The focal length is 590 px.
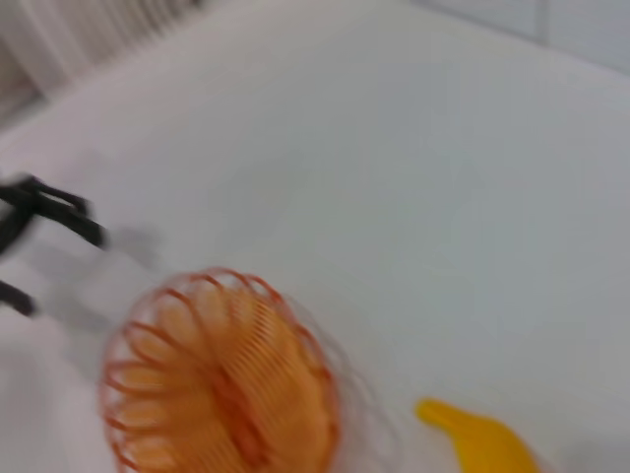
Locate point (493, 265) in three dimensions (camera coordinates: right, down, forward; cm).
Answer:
(11.3, 1.8, 39.2)

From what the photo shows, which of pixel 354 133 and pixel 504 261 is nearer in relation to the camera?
pixel 504 261

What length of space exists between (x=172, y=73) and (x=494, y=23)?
35.8 cm

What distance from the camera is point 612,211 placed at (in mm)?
393

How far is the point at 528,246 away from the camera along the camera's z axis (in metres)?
0.394

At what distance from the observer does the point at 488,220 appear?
0.418m

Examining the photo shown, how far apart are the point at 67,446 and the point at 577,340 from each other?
0.327 metres

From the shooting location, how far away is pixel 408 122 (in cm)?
51.3

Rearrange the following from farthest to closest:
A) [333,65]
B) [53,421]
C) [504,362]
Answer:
[333,65] → [53,421] → [504,362]

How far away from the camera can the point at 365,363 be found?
373 mm

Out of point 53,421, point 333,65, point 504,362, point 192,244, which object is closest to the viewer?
point 504,362

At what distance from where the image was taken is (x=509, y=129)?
47.0 centimetres

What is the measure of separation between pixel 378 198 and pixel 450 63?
0.570ft

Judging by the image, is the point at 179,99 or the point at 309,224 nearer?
the point at 309,224

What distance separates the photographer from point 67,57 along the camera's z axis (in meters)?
0.882

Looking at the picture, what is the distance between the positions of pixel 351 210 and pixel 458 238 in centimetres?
8.9

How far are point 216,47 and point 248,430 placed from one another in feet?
1.604

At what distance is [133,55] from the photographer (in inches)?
29.64

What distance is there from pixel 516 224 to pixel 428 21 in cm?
29.3

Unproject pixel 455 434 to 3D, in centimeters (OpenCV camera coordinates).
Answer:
(7.0, 10.3, 31.6)

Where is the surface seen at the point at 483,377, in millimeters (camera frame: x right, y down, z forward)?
(93, 81, 345)

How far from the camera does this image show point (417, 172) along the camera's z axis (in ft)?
1.539
